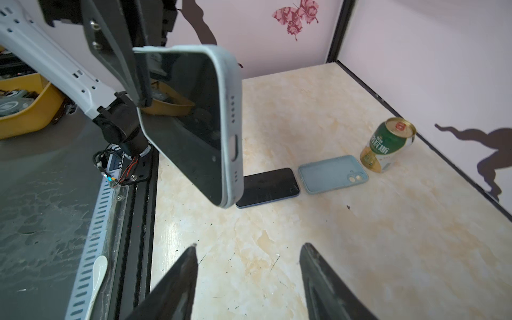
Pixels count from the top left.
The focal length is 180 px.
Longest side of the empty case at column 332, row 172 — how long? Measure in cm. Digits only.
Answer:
15.6
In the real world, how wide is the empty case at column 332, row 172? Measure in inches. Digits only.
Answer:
3.0
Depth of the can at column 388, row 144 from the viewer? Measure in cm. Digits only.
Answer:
36.5
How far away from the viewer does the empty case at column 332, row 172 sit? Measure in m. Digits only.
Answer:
0.436
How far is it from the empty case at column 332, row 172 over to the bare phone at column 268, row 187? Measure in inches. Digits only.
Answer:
6.4
